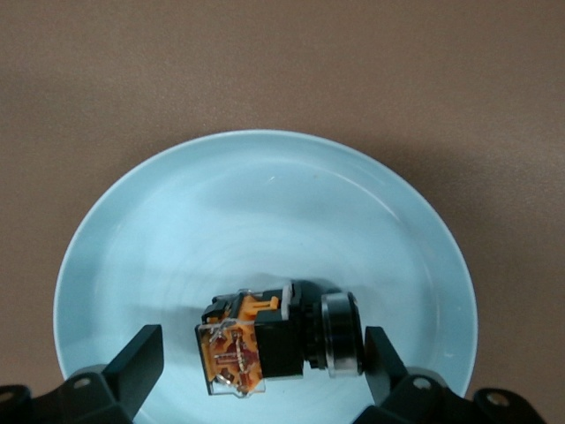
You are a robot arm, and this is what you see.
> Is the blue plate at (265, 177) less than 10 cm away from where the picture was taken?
No
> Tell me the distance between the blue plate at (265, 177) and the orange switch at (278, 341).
7 cm
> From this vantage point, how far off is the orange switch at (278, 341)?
14 cm
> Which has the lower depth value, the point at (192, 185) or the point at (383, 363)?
The point at (383, 363)
